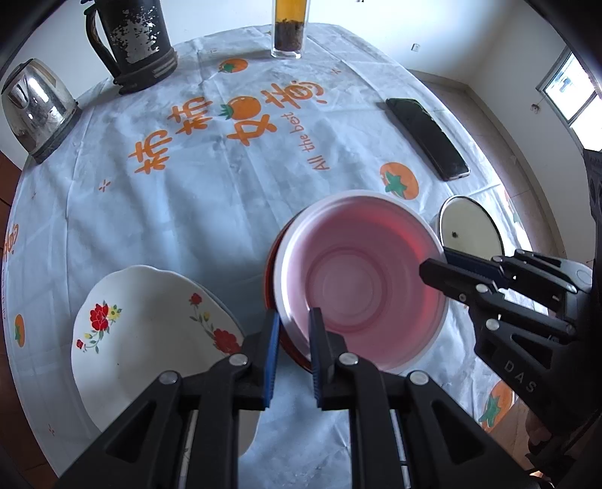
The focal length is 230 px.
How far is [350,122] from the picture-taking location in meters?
0.260

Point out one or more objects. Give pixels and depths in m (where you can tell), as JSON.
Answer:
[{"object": "black phone", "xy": [429, 137], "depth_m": 0.263}, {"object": "glass tea bottle", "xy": [289, 28]}, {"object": "steel kettle", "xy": [36, 109]}, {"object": "black jug", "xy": [133, 41]}, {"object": "white flowered plate", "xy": [150, 339], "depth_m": 0.158}, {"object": "red bowl", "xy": [272, 263]}]

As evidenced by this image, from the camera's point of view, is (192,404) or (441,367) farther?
(441,367)

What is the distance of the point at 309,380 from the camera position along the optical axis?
17.5 centimetres

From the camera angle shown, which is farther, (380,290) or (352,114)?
(352,114)

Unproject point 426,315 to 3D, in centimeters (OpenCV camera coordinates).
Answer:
(9.3, 4.1, 13.9)

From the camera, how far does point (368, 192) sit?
141 mm

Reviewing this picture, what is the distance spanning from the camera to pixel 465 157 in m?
0.271

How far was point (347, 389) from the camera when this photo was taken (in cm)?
6.8

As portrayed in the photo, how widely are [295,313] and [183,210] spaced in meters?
0.159

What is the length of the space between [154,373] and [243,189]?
19.5 cm

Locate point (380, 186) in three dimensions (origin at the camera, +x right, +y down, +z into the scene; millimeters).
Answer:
(95, -78, 233)

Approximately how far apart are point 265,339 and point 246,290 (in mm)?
103

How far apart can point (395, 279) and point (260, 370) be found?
0.130 meters

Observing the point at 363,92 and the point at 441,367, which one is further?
the point at 363,92

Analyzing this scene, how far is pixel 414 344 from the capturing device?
5.25 inches

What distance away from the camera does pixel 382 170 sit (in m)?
0.241

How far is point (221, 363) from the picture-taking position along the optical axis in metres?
0.076
